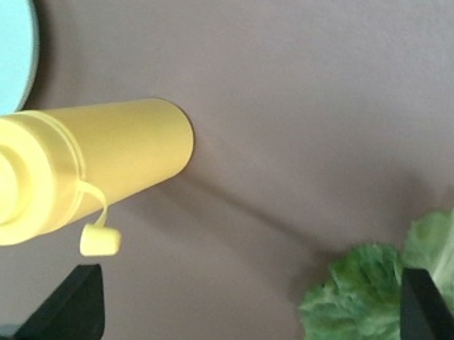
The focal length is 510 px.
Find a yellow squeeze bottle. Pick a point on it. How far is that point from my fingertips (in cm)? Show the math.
Where the fingertips would meet: pixel (257, 280), depth: about 16.4 cm
Yellow squeeze bottle: pixel (26, 172), depth: about 23.3 cm
Ahead = object depth - fingertip depth = 23.3 - 16.4 = 6.9 cm
Right of the fingertips: about -11.1 cm
Down from the fingertips: about -2.4 cm
Total distance = sqrt(ahead^2 + right^2 + down^2) = sqrt(6.9^2 + (-11.1)^2 + (-2.4)^2) = 13.3 cm
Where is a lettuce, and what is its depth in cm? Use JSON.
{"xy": [349, 315], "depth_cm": 35.0}
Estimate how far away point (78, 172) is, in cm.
25.1
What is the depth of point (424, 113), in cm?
34.6
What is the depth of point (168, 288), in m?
0.399
